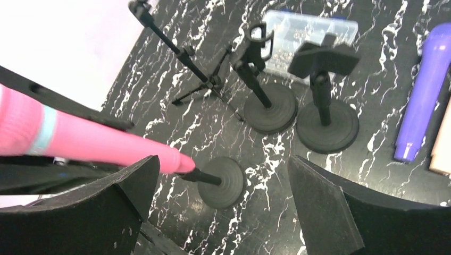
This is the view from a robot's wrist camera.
Leaving out the nearer of the plain purple microphone located at (436, 55) and the pink microphone located at (41, 131) to the camera, is the pink microphone located at (41, 131) the one left? no
Dragging a cursor across the photo from the left edge to the right edge, which would it pass first, the pink microphone located at (41, 131) or the plain purple microphone located at (436, 55)? the pink microphone
Suppose the plain purple microphone located at (436, 55) gets towed away from the pink microphone located at (41, 131). Which side of the plain purple microphone located at (436, 55) is at the back, right or left? left
Sorting items by how far they are from the camera, closest first, does the plain purple microphone located at (436, 55) come after the pink microphone located at (41, 131)? yes
